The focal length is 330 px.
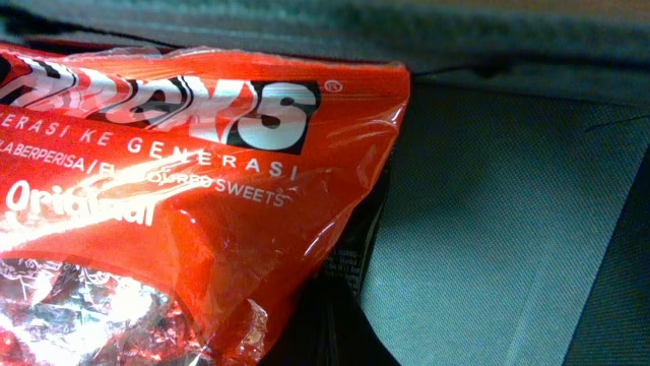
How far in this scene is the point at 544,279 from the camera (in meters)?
0.11

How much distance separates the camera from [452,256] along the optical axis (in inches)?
4.40

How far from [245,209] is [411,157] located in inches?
2.17

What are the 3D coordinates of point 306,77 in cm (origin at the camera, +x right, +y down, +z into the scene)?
(-0.4, -2.7, 8.6)

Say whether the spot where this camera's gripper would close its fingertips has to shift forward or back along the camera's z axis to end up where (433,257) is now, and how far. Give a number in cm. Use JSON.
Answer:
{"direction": "forward", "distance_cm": 1.8}

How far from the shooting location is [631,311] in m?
0.11

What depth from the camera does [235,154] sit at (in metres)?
0.08

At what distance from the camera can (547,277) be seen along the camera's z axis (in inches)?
4.35

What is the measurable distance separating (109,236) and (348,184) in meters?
0.06

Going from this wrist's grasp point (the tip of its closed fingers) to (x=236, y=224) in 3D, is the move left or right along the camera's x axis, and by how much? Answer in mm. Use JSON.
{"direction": "left", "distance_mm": 20}

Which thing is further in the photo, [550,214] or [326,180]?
[550,214]

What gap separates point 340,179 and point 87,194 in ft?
0.20

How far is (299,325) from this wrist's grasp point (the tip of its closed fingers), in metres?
0.03

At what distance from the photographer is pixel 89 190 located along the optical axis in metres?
0.08

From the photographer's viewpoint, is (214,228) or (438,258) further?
(438,258)

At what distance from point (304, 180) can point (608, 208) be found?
0.10 metres

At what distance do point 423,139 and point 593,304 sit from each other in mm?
83

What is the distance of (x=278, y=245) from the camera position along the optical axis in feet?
0.26

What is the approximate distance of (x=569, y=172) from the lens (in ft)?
0.33

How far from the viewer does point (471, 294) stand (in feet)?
0.38

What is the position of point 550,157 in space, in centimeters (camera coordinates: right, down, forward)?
(7.0, -0.7, 10.0)

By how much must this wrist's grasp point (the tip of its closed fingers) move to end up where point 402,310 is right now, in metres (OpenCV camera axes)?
(0.029, 0.012, 0.024)

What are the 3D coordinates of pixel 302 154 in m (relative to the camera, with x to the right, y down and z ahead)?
(-0.005, -0.007, 0.082)

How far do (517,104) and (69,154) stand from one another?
0.12 m

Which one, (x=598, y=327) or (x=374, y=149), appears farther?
(x=598, y=327)
